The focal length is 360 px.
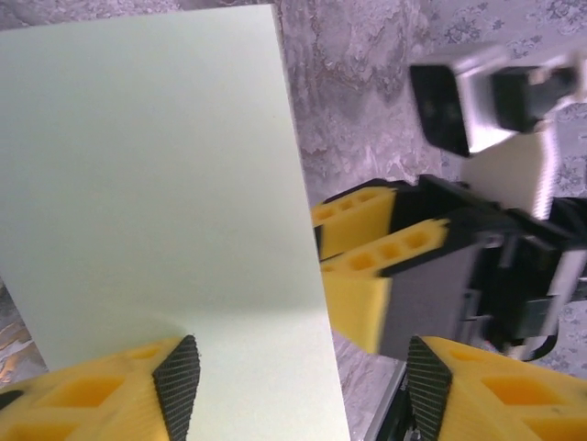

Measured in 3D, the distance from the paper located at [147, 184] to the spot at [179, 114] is 17 mm.
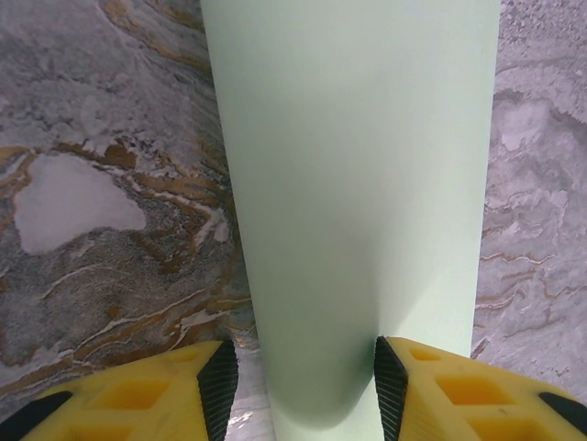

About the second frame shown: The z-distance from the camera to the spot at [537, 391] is 62 mm.
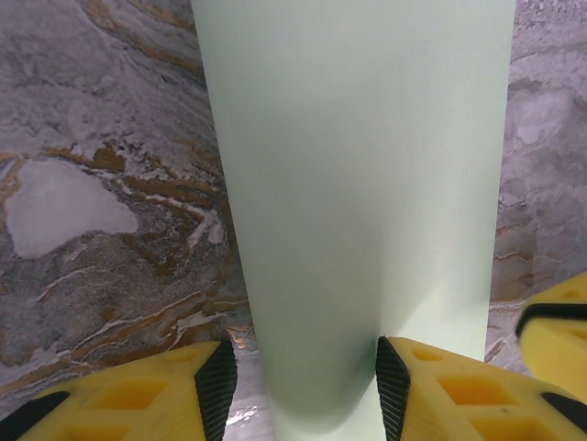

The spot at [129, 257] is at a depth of 75 mm.
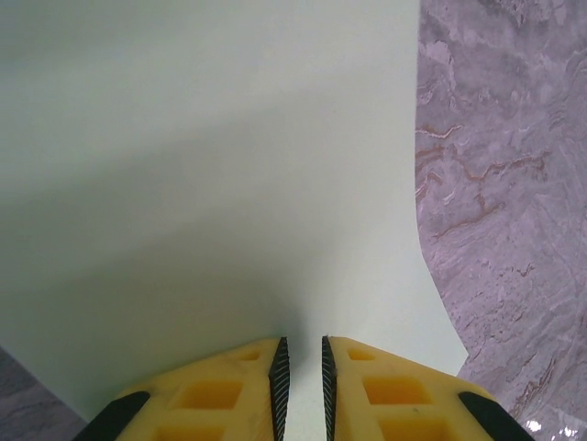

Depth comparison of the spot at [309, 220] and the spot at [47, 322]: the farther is the spot at [309, 220].
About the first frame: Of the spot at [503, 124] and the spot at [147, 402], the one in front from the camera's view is the spot at [147, 402].
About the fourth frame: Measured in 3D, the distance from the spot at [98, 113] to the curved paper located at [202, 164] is 22 mm.
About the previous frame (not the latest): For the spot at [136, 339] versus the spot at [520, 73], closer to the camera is the spot at [136, 339].
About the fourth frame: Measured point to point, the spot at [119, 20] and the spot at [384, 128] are 73 mm apart.
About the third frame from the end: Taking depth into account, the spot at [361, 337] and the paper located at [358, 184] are 46 mm apart.
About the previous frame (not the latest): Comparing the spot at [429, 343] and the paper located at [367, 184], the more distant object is the spot at [429, 343].
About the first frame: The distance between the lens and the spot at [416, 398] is 87 mm.
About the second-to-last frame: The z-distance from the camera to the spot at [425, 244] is 104 mm.
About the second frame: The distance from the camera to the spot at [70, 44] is 61 mm.
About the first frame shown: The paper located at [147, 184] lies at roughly 80 mm from the camera.
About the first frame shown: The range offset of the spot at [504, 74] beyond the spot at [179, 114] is 48 mm.
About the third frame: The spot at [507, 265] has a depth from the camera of 128 mm.
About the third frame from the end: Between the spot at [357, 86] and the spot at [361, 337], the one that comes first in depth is the spot at [357, 86].
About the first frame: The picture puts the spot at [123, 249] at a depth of 83 mm.
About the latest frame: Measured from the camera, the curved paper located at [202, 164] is 79 mm away.
